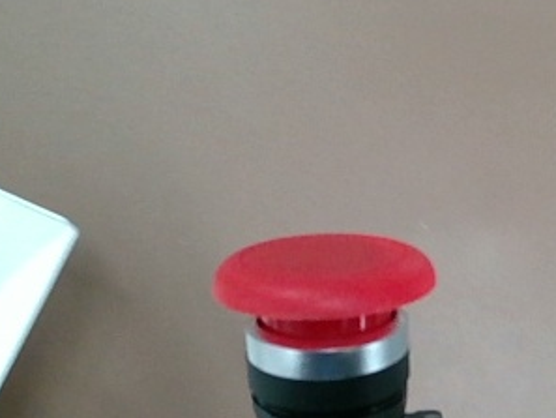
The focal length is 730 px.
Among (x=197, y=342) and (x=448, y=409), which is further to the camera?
(x=197, y=342)

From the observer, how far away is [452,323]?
475mm

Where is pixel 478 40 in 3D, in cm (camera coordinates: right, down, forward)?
(14.3, -12.1, 51.6)

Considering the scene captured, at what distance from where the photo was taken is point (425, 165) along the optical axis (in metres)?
0.50

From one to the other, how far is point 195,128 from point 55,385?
0.654 feet

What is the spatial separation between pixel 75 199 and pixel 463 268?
0.893ft

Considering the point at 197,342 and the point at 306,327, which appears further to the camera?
the point at 197,342

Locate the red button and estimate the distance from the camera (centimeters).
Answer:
(324, 323), 12.7 centimeters

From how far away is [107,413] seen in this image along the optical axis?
49.6 cm

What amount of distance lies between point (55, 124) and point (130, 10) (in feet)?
0.32

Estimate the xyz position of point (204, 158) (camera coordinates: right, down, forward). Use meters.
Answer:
(-0.049, -0.034, 0.525)

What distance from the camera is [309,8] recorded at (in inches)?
21.24

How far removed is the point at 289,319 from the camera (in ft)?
0.41

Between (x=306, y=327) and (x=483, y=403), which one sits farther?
(x=483, y=403)

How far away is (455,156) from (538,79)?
0.268 ft

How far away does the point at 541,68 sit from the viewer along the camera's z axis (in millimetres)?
505

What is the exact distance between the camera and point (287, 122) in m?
0.52

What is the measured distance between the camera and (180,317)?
0.50 metres
